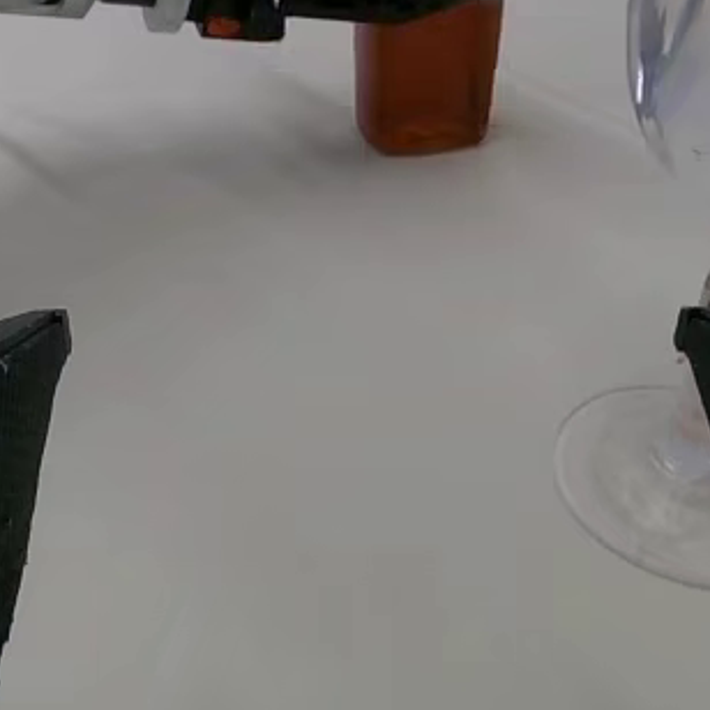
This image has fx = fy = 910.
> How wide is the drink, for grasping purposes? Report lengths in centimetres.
5.8 cm.
